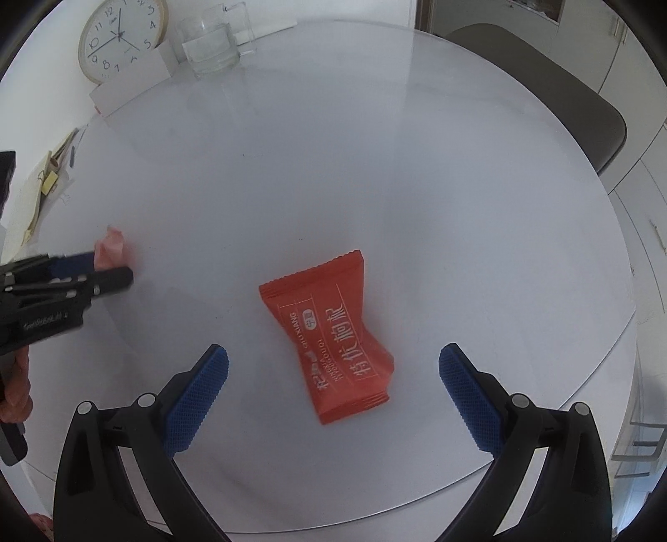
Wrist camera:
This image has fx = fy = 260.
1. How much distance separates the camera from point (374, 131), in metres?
0.195
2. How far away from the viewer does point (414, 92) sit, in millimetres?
222
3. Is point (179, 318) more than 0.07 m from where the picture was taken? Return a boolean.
true
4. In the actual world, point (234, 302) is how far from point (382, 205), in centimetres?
11.3
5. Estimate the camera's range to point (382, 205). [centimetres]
16.5
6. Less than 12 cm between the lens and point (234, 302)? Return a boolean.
false
